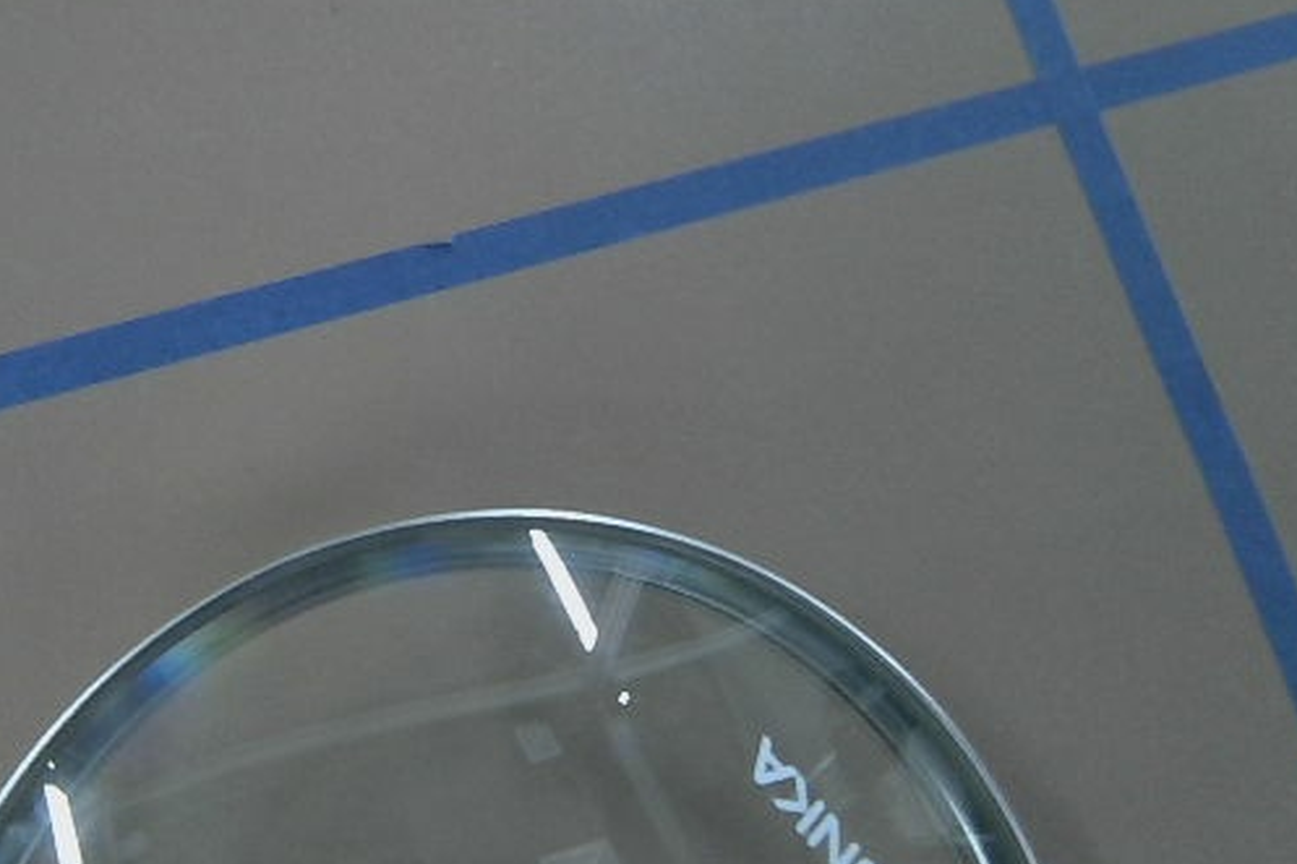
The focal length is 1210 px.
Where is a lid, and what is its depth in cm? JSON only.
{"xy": [507, 771], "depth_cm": 21.0}
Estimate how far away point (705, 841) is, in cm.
20.8
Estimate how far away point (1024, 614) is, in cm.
23.1
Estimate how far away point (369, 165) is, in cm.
23.5
